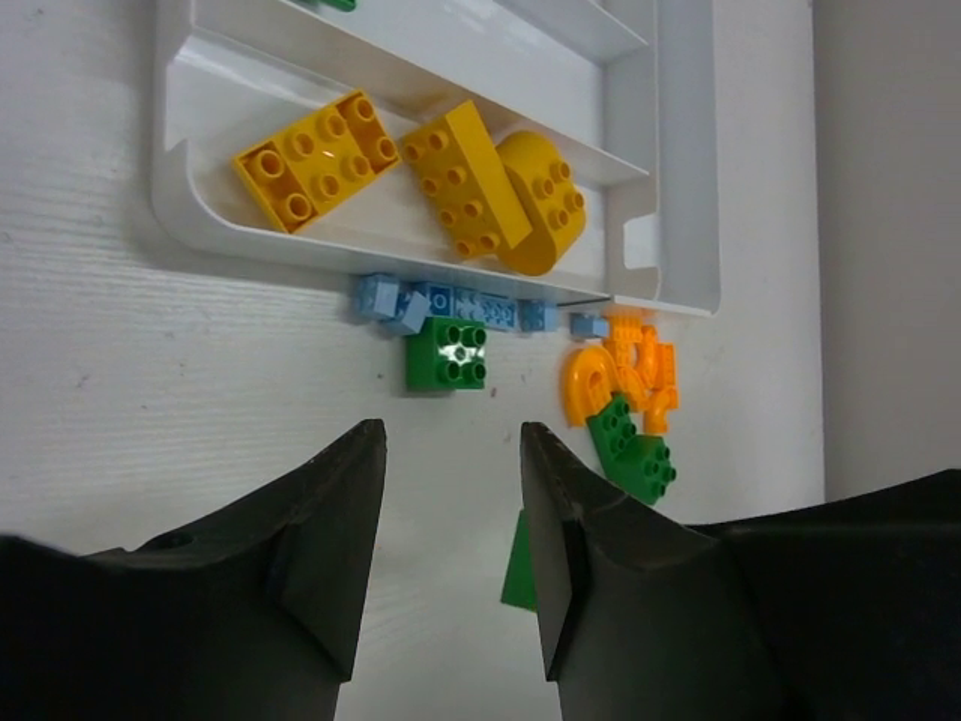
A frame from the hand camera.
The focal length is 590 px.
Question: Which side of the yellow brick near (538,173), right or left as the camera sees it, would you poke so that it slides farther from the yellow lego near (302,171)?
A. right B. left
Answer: B

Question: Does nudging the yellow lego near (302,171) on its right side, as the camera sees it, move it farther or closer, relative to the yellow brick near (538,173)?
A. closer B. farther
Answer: B

